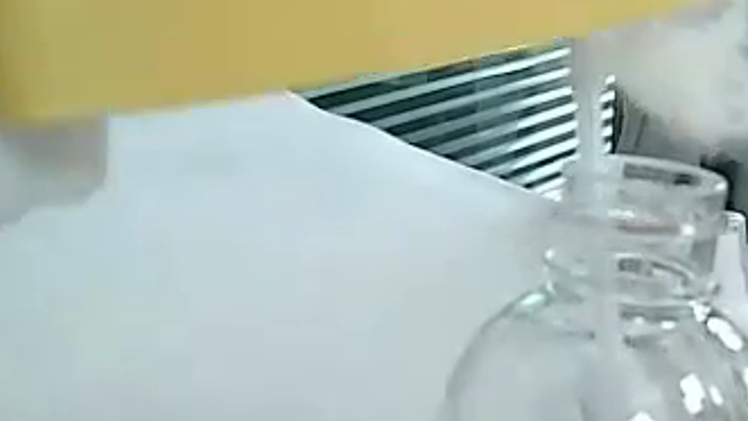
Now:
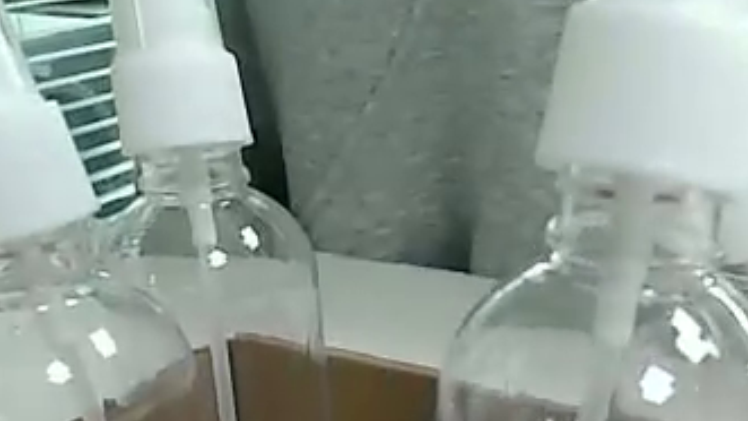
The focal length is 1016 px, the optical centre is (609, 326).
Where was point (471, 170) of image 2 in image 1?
out of view
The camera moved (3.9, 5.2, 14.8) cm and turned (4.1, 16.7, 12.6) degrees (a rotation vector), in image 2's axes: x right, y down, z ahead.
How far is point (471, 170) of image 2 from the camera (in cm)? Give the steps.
Same point in image 1: out of view, so can't triangulate
Depth by eye ~ 45.2 cm
